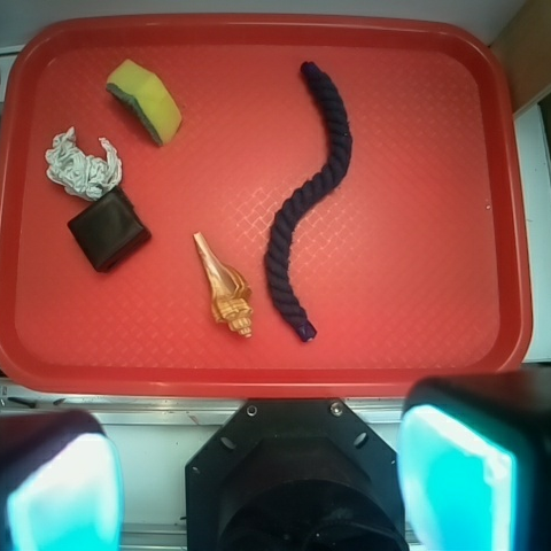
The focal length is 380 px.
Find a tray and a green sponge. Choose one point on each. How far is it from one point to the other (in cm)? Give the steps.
Tray: pixel (419, 206), depth ≈ 29.3 cm
Green sponge: pixel (142, 101), depth ≈ 26.2 cm
Offset in the image plane ≈ 21.8 cm
Depth offset = 29.3 - 26.2 = 3.1 cm
Total distance = √(offset in the image plane² + depth offset²) = √(21.8² + 3.1²) = 22.0 cm
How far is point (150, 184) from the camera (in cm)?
28.9
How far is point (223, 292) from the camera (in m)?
0.262
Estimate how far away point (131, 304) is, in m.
0.280
